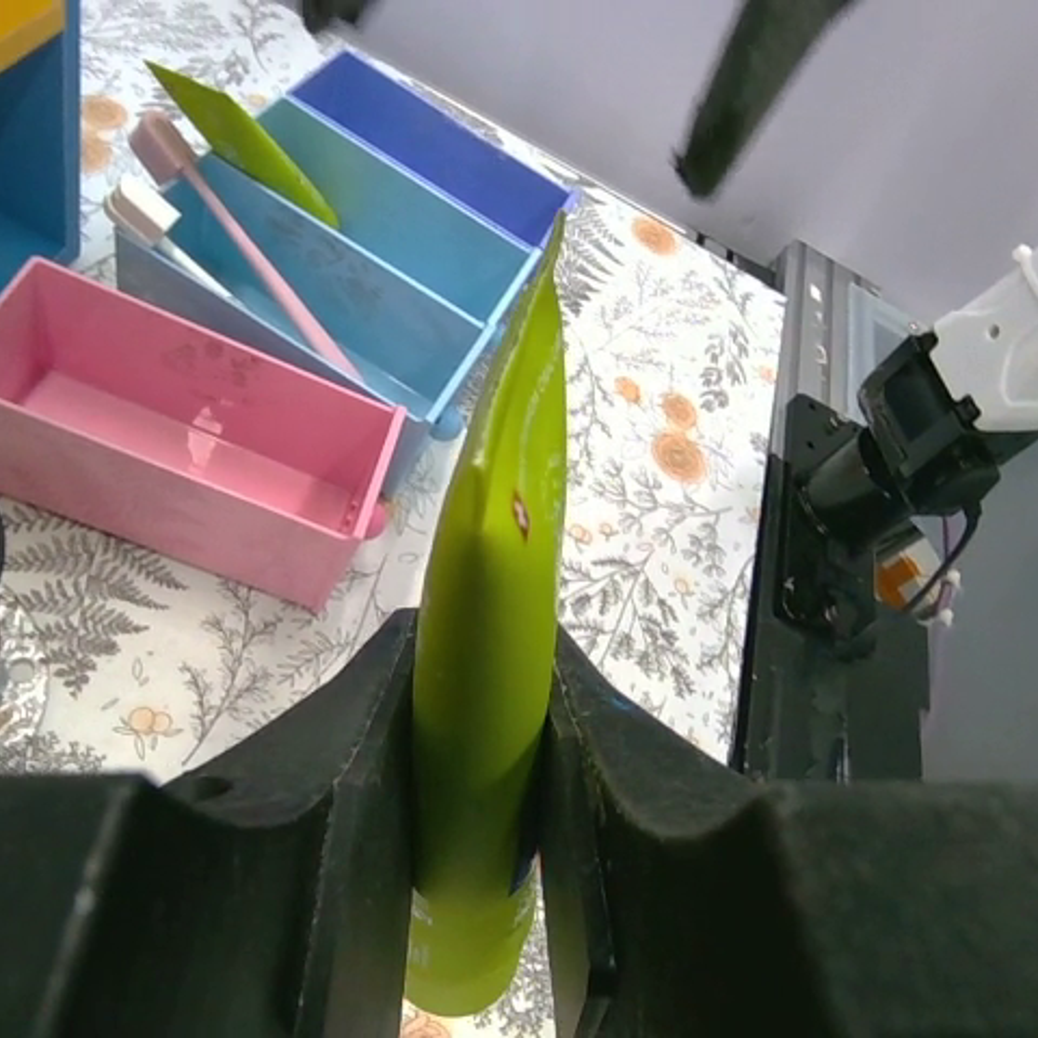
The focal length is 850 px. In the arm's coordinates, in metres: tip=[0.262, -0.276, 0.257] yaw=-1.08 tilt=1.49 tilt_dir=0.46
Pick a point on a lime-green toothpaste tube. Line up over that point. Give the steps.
Lime-green toothpaste tube: at (498, 541)
Going straight down, the gripper lands at: (264, 892)
Error right in the image: about -0.023 m (measured parallel to the ground, though from here the point appears right of the landing spot)
Error up in the image: about -0.028 m (measured parallel to the ground, though from here the point appears above the landing spot)
Image right, in the arm's axes = (cos(yaw), sin(yaw)) = (cos(-1.08), sin(-1.08)) = (0.471, -0.882)
Image up, in the arm's axes = (-sin(yaw), cos(yaw)) = (0.882, 0.471)
Move = error right * image right + error up * image up = -0.023 * (0.471, -0.882) + (-0.028) * (0.882, 0.471) = (-0.036, 0.007) m
New position = tip + move = (0.262, -0.276) + (-0.036, 0.007) = (0.226, -0.269) m
Distance to move = sqrt((-0.036)^2 + 0.007^2) = 0.037 m
Already lined up (within 0.02 m)? 0.037 >= 0.02, so no
